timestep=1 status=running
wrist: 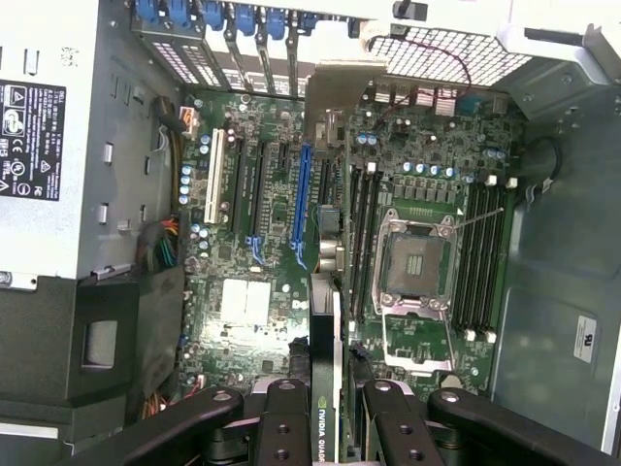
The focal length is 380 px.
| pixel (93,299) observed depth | 0.225 m |
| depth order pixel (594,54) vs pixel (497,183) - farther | pixel (497,183) |
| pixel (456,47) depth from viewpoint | 0.257 m |
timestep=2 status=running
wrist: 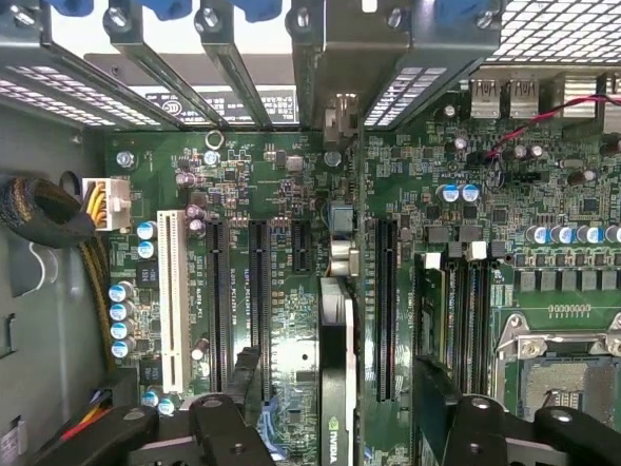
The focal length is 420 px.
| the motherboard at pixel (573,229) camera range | 0.202 m |
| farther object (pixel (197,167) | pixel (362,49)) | pixel (197,167) |
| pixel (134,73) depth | 0.116 m |
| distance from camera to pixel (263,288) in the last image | 0.204 m |
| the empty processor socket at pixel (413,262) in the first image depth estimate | 0.366 m |
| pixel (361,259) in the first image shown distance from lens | 0.365 m |
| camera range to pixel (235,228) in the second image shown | 0.203 m |
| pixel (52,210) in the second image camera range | 0.153 m |
